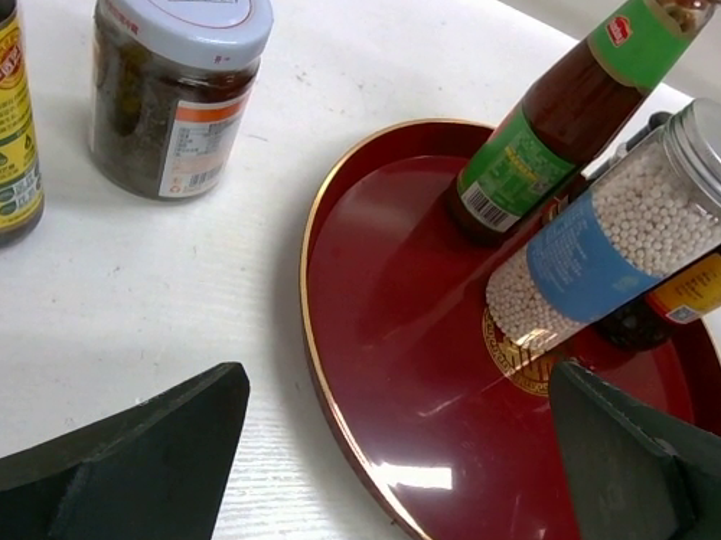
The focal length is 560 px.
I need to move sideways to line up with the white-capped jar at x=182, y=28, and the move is 8 cm to the left.
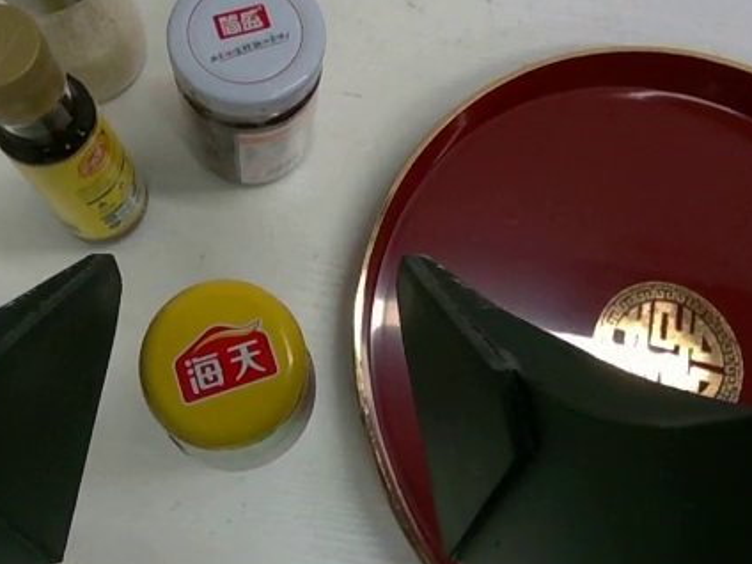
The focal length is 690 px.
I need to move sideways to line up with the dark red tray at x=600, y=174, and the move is 17 cm to the right.
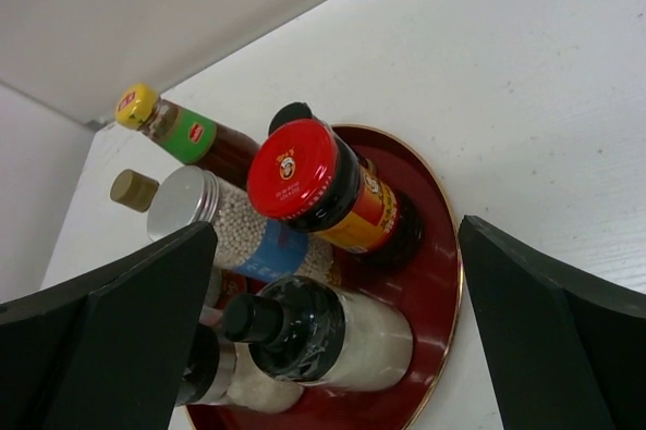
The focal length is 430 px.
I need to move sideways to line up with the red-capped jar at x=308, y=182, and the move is 2 cm to the left.
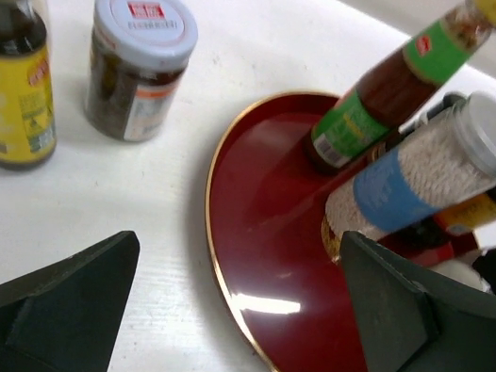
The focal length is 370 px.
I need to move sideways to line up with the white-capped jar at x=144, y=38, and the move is 6 cm to the left.
